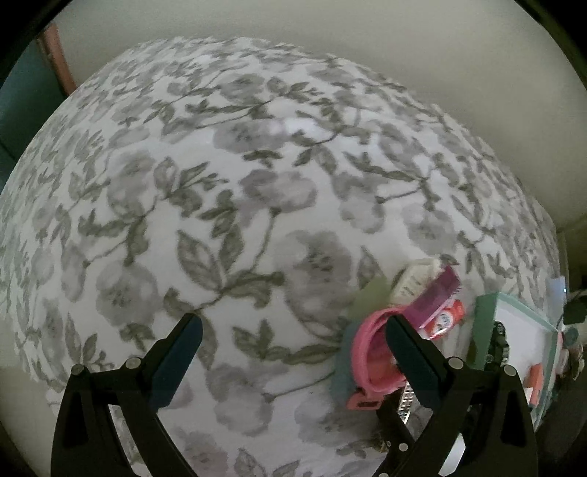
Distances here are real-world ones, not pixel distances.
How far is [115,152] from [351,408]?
0.35 metres

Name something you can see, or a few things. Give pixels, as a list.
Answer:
- tray (484, 330)
- pink band (367, 352)

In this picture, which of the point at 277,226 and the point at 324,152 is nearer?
the point at 277,226

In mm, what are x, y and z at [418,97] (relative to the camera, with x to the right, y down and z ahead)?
(223, -274, 282)

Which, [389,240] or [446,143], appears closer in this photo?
[389,240]

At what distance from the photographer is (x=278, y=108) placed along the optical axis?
0.23 m

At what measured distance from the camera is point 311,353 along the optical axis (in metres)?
0.16

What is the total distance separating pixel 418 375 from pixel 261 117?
0.26m

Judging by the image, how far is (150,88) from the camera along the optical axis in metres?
0.23

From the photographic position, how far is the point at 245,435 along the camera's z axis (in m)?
0.13

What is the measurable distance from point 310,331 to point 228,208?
0.12m

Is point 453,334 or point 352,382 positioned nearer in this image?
point 352,382

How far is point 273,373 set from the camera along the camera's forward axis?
0.490ft

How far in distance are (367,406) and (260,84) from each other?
366 millimetres

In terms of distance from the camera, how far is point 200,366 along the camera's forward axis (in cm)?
14.4

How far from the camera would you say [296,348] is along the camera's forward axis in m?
0.16

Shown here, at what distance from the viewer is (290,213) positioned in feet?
0.61

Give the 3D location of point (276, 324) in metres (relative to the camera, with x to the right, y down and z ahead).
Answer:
(-0.012, 0.053, 0.160)
